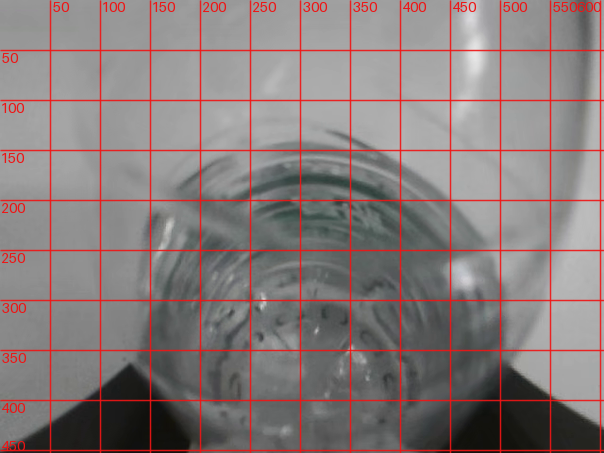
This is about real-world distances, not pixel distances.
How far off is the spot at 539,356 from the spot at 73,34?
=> 292 mm
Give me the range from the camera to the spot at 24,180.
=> 209 mm
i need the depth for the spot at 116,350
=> 164 mm
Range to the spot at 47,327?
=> 168 mm
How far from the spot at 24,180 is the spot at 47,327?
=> 77 mm
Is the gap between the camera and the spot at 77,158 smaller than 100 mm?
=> No
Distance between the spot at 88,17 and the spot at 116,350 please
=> 217 mm
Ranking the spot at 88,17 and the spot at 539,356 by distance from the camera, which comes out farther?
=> The spot at 88,17
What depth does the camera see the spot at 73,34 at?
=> 279 mm
